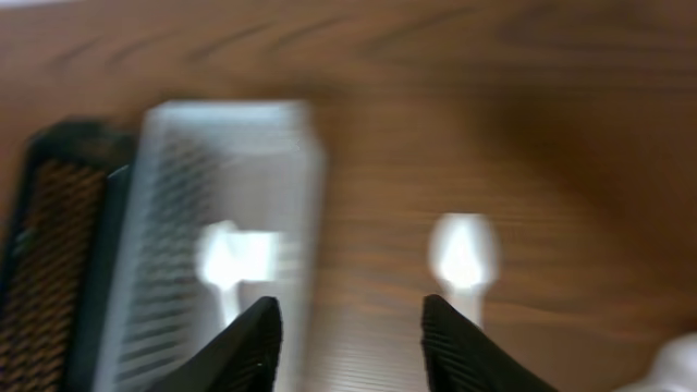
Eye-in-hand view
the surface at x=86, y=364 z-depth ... 0.333 metres.
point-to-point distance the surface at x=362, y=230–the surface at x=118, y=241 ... 0.243 metres.
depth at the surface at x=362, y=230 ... 0.316 metres.
